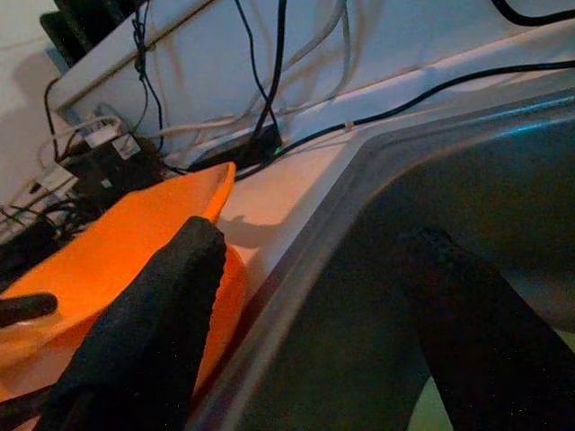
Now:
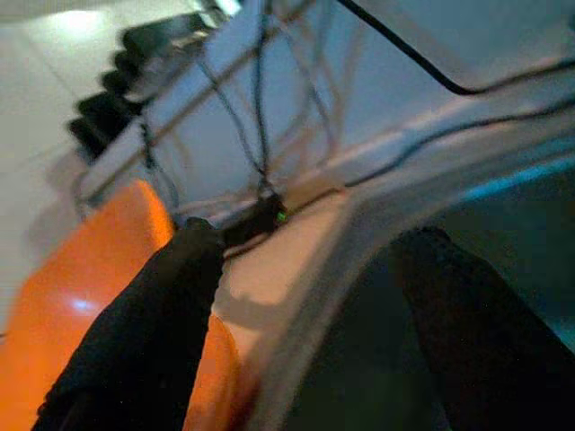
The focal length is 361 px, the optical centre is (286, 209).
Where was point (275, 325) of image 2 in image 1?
[274, 246]
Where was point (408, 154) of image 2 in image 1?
[425, 97]
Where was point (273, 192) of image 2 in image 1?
[273, 123]
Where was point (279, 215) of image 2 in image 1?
[275, 148]
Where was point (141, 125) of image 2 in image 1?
[135, 25]
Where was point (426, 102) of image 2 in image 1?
[457, 41]
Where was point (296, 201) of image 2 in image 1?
[295, 135]
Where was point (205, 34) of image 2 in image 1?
out of view
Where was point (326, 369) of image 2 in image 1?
[328, 290]
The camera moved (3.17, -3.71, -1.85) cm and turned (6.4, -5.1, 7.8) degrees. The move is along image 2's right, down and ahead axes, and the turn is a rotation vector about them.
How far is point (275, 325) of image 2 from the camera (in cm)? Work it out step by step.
Same point in image 1: (274, 246)
Lens distortion: small
With the camera's turn undone = (274, 246) rotated by (-6.4, 5.1, -7.8) degrees = (314, 287)
Disparity in x = 314 − 275 = 39 px
Pixels from centre = 314 − 286 = 28 px
Depth = (focal length × move right − pixels from centre × move ahead) ÷ disparity = (361 × 3.17 − 28 × (-1.85)) ÷ 39 = (1144.37 − (-51.8)) ÷ 39 = 1196.17 ÷ 39 = 30.7 cm
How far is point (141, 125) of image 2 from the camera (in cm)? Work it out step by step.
Same point in image 1: (135, 25)
Lens distortion: small
With the camera's turn undone = (135, 25) rotated by (-6.4, 5.1, -7.8) degrees = (158, 96)
Disparity in y = 96 − 125 = -29 px
Pixels from centre = 96 − 209 = -113 px
Depth = (focal length × move down − pixels from centre × move ahead) ÷ disparity = (361 × (-3.71) − (-113) × (-1.85)) ÷ (-29) = (-1339.31 − 209.05) ÷ (-29) = -1548.36 ÷ (-29) = 53.4 cm
